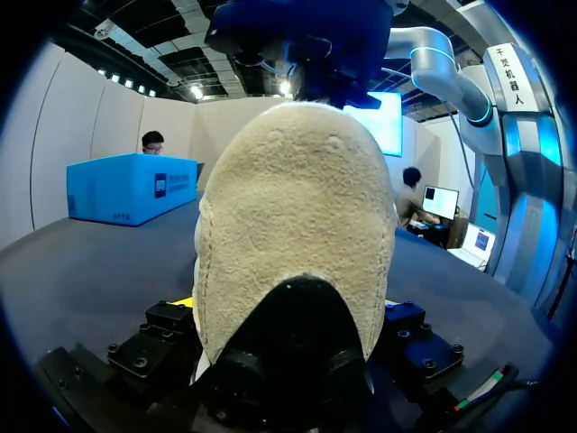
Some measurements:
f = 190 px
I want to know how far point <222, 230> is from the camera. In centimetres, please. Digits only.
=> 6.8
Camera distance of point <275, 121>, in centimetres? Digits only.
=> 6.7
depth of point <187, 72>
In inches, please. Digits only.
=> 123.4
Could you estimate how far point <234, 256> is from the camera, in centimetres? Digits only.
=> 6.7
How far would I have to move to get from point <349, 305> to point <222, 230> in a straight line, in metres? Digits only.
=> 0.056
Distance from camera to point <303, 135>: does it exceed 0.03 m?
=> yep
